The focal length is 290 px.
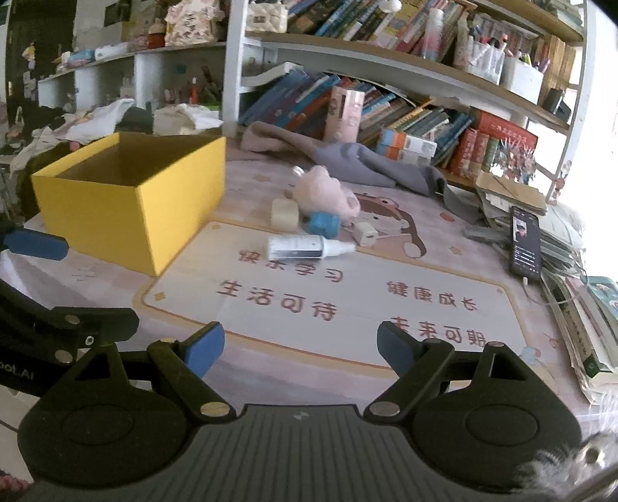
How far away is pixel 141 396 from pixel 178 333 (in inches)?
9.19

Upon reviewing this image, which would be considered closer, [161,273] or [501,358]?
[501,358]

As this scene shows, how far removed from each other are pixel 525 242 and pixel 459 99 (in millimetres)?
552

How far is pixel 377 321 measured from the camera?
314 millimetres

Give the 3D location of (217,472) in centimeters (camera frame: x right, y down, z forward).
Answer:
(-1.3, 3.5, 3.6)

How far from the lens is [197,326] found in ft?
0.913

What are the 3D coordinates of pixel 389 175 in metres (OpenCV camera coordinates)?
(0.212, -0.194, 0.637)

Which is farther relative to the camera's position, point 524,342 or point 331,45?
point 331,45

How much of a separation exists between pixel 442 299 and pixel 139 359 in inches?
14.58

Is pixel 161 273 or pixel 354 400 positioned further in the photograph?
pixel 161 273

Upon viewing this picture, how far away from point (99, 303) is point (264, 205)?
12.38 inches

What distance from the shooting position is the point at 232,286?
331mm

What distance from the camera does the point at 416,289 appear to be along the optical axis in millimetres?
365

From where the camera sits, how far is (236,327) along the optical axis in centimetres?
28.5

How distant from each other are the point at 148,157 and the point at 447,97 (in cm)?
78.6

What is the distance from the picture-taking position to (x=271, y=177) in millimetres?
591

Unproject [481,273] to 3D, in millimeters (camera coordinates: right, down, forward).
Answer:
(306, 27, 414)

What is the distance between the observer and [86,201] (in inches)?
10.64

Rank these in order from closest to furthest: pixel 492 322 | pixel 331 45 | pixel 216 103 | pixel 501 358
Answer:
pixel 501 358, pixel 492 322, pixel 331 45, pixel 216 103

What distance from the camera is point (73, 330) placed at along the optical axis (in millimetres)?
89

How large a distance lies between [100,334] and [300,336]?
0.206m

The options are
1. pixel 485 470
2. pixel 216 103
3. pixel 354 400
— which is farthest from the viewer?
pixel 216 103

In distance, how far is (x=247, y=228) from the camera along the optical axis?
1.418ft
